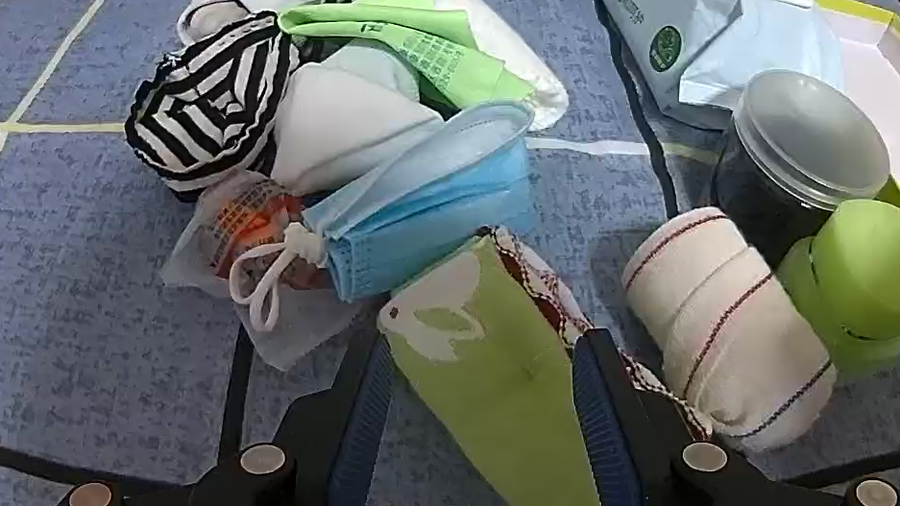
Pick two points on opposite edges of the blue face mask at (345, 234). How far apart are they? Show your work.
Real size ≈ 10.1 cm
Opposite edges: (229, 285), (526, 156)
Size in pixels = √((526 − 229)² + (285 − 156)²) = 324 px
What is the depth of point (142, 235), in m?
0.188
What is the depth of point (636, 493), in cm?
7.2
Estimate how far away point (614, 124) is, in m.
0.246
